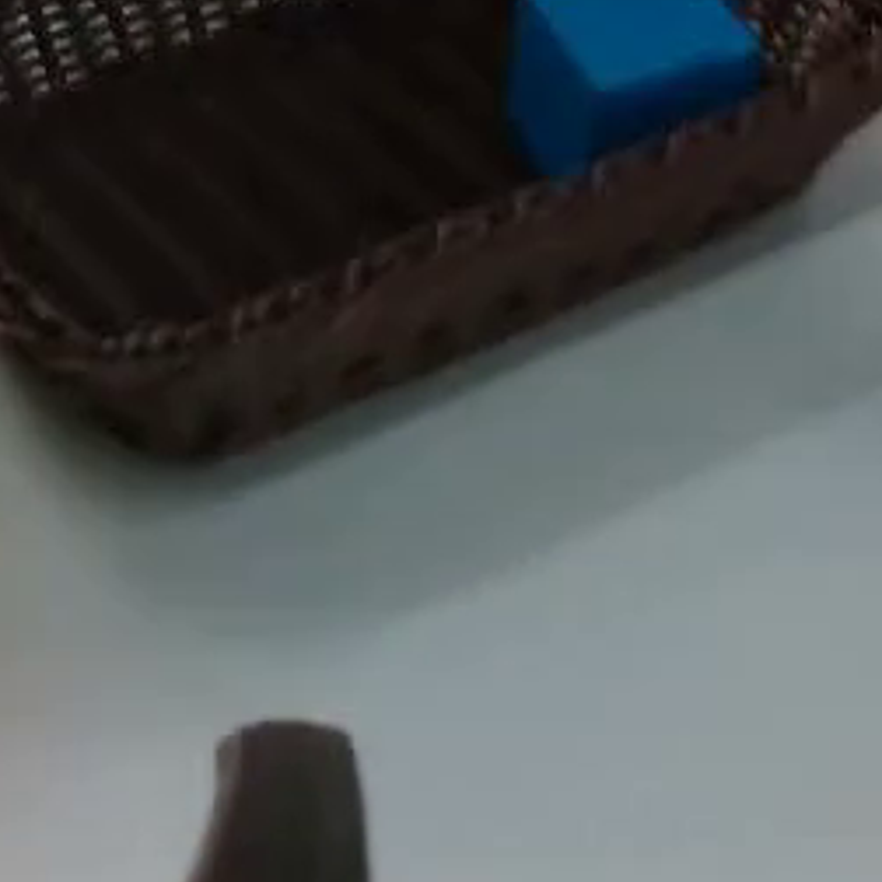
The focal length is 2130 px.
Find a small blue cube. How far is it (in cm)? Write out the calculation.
Location: (628, 47)
Edge pixels: (508, 97), (725, 0)
Apparent size = sqrt((725 - 508)^2 + (97 - 0)^2) = 238 px
Actual size ≈ 6.6 cm
Distance from the camera = focal length * actual size / apparent size = 2130 * 6.6 / 238 = 59.1 cm
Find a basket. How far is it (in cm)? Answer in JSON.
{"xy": [183, 117], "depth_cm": 65.5}
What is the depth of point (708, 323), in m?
0.595
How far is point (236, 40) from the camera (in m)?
0.672
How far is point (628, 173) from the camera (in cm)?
53.9
